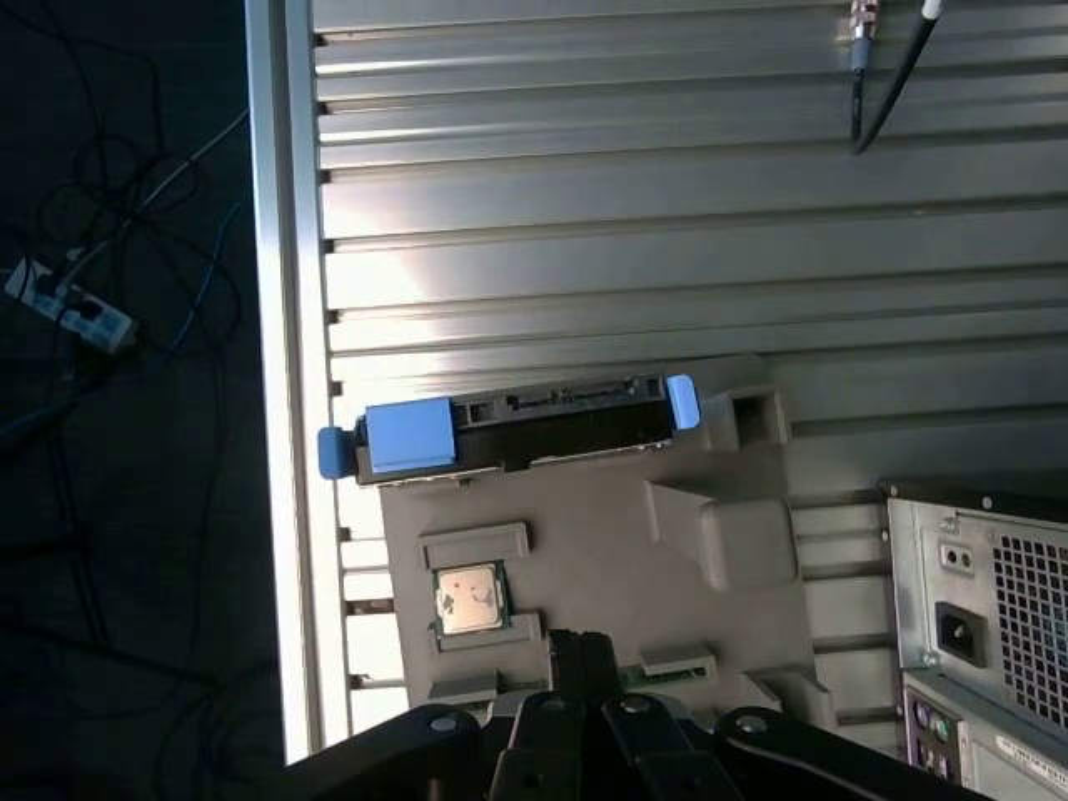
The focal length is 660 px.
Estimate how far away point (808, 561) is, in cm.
36.2
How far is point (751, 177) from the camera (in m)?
0.371
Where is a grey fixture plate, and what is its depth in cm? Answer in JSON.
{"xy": [618, 568], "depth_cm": 35.2}
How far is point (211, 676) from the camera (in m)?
1.143
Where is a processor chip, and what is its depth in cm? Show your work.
Pixel: (469, 598)
Edge pixels: (436, 604), (508, 594)
Span in the image = sqrt((508 - 436)^2 + (604 - 594)^2) = 73 px
Real span: about 3.8 cm
Distance = focal length * real span / span in the image = 660 * 3.8 / 73 = 34.4 cm
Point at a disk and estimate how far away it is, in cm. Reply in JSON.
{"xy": [509, 421], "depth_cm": 20.7}
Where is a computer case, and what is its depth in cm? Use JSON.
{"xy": [985, 634], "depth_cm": 30.3}
